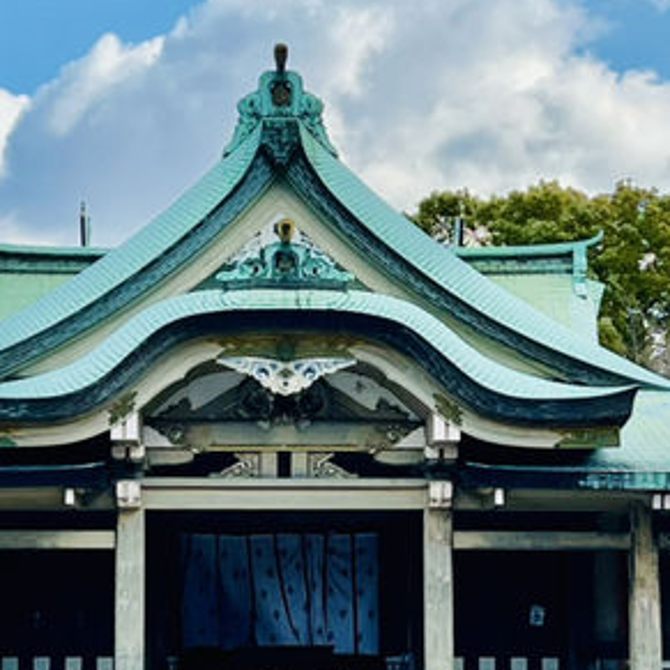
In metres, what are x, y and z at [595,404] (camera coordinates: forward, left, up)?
(21.67, -3.14, -0.84)

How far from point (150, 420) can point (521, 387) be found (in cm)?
464

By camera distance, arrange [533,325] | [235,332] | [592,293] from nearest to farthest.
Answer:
[235,332]
[533,325]
[592,293]

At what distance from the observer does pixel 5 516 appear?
25002 mm

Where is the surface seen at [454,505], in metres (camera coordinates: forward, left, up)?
(22.51, -1.51, -2.15)

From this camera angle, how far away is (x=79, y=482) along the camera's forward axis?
2211 cm

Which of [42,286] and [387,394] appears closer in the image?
[387,394]

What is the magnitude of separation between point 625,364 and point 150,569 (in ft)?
25.2

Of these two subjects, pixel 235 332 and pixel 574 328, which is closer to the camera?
pixel 235 332

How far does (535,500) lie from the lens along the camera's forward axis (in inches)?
915

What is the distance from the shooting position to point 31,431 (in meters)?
21.7

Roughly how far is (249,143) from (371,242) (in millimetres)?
2479

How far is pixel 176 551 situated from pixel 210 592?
2.71 ft

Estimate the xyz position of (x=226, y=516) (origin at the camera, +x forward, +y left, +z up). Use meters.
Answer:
(26.86, 1.63, -2.74)

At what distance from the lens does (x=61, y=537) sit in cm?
2260

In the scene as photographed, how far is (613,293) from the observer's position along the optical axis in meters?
50.8

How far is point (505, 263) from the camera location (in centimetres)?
3097

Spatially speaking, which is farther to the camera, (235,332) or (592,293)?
(592,293)

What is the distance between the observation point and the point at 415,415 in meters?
22.3

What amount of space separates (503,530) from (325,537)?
375 cm

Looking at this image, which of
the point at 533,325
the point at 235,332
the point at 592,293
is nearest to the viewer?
the point at 235,332

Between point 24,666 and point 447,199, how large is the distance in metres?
29.0

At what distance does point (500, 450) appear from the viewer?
23.1m
